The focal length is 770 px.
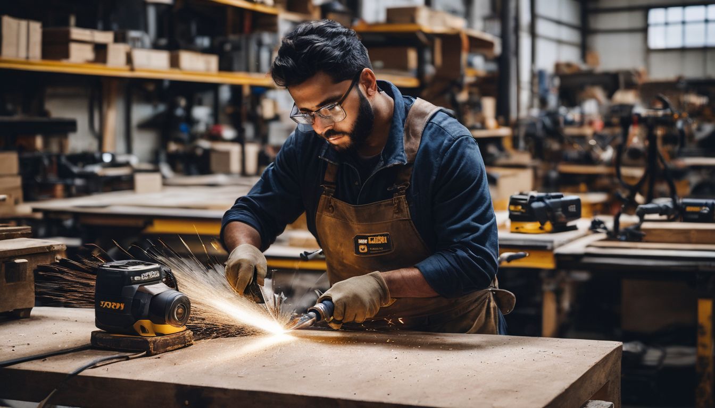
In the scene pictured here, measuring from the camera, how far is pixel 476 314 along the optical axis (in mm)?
2408

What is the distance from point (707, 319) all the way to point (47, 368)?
276 centimetres

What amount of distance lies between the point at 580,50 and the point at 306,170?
735 inches

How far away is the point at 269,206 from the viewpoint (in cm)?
252

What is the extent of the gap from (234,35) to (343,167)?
181 inches

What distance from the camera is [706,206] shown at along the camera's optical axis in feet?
12.5

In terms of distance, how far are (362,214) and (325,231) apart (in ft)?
0.60

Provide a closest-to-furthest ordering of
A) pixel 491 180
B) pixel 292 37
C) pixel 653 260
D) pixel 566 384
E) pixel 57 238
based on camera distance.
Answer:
pixel 566 384, pixel 292 37, pixel 653 260, pixel 57 238, pixel 491 180

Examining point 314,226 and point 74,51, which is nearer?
point 314,226

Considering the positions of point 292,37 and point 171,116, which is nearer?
point 292,37

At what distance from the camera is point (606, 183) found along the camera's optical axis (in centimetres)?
741

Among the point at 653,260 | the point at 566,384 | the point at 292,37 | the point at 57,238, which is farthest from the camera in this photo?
the point at 57,238

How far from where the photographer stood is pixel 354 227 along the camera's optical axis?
2.31m

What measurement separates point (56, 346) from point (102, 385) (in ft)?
1.15

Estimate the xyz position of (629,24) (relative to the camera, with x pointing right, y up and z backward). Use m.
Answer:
(6.93, 4.58, -19.55)

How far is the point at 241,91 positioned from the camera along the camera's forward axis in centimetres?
680

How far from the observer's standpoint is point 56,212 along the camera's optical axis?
4.20m

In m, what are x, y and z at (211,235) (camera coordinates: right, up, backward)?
(-0.79, -0.17, -4.15)

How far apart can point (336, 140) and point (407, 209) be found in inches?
11.3

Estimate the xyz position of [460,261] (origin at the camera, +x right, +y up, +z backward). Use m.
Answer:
(0.28, -0.15, -2.05)

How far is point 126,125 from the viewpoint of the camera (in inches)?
239

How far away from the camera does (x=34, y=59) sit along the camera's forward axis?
14.3 feet
